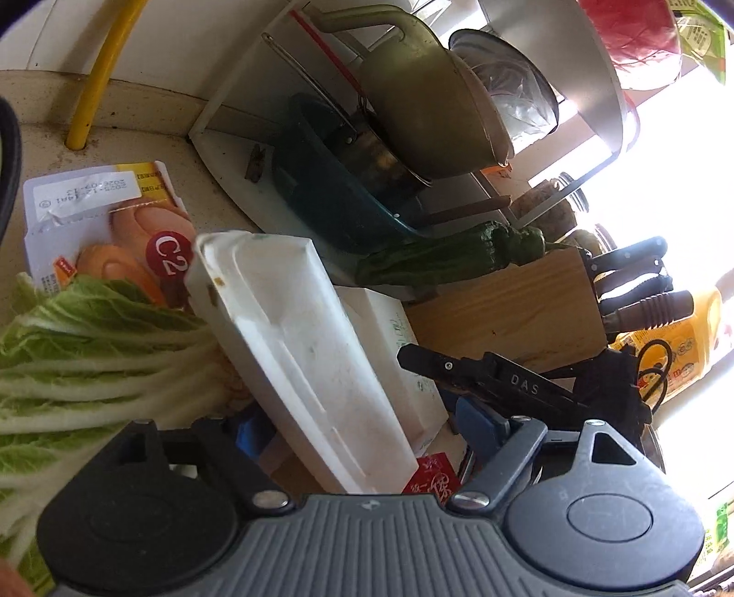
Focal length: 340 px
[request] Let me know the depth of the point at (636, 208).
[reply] roughly 371 mm
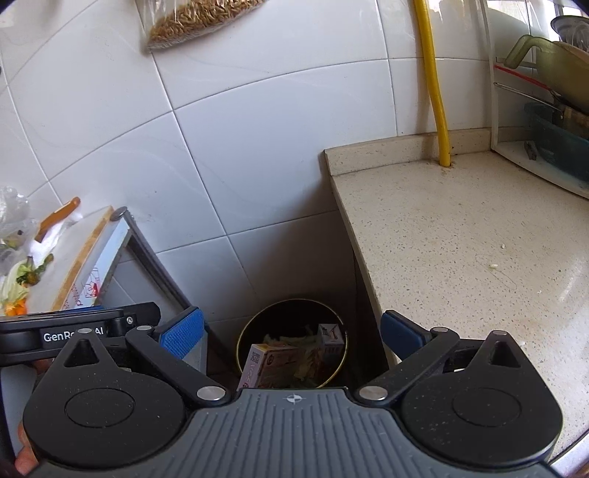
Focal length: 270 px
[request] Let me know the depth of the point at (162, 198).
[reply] roughly 555 mm
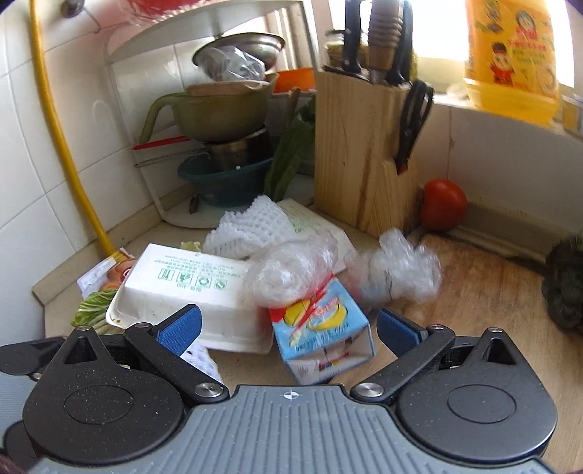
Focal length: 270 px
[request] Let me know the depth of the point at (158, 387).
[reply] roughly 52 mm
